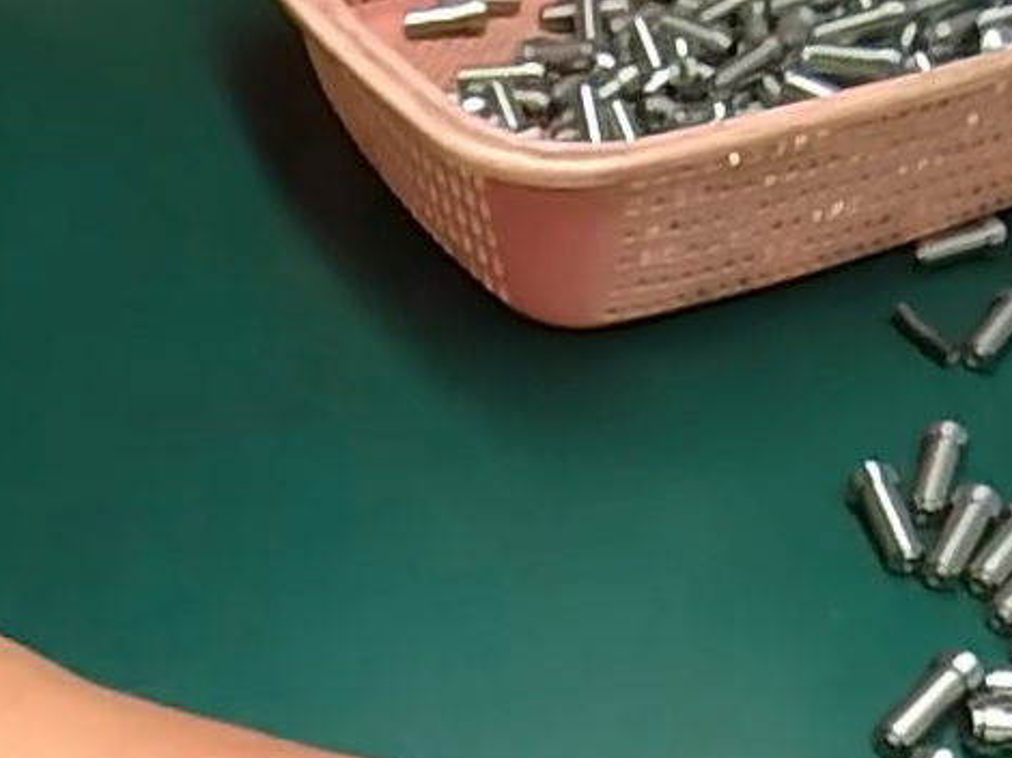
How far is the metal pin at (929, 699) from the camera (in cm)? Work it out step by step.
Edges: (973, 653), (884, 756)
Actual size: about 2.7 cm
Size in pixels = sqrt((973 - 884)^2 + (756 - 653)^2) = 136 px
Focal length: about 1460 px
Depth = focal length * actual size / size in pixels = 1460 * 2.7 / 136 = 29.0 cm
